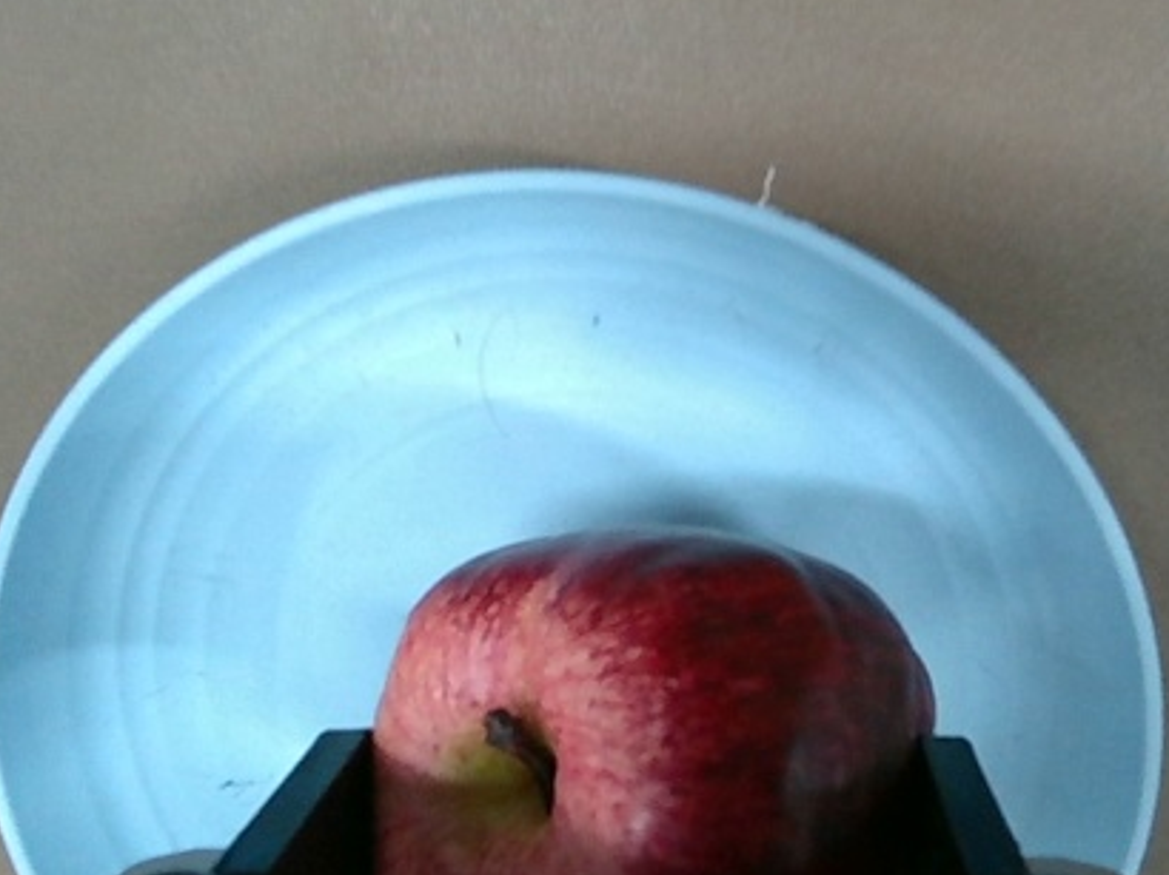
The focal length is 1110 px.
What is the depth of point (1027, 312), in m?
0.189
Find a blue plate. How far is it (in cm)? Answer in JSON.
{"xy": [434, 371], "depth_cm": 18.1}
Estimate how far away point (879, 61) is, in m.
0.179
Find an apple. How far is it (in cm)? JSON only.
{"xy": [642, 733], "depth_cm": 11.6}
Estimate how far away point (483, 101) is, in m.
0.182
